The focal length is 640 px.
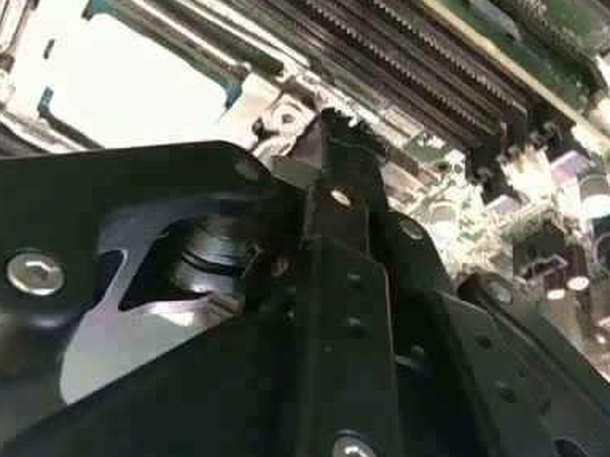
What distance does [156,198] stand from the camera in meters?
0.094

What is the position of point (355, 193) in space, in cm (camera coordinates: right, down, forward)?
(1.1, -0.7, 13.2)

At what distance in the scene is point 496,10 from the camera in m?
0.134

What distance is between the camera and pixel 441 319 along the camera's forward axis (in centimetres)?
9.4

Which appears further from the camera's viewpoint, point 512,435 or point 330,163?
point 330,163

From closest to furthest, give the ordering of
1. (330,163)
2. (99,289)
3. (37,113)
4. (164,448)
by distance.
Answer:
(164,448)
(99,289)
(330,163)
(37,113)

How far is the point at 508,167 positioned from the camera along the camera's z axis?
0.152 m

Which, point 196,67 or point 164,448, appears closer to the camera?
point 164,448

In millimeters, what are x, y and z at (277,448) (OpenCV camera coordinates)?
(-3, 23, 67)

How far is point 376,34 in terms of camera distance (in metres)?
0.144

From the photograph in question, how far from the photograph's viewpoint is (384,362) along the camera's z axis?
0.261 ft

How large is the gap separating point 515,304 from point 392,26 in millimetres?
67

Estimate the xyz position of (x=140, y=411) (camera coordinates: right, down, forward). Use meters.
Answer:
(-0.017, 0.019, 0.066)

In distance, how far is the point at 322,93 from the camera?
6.27 inches

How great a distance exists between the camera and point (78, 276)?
0.073 m

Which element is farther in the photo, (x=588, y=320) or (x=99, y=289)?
(x=588, y=320)

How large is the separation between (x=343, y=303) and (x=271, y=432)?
22 millimetres

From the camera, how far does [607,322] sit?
0.191m

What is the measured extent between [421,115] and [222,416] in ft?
0.353

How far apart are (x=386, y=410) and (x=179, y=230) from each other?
2.01 inches

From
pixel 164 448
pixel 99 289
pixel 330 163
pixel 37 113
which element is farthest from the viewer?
pixel 37 113

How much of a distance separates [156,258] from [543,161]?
0.093 meters

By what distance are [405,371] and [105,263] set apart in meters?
0.046
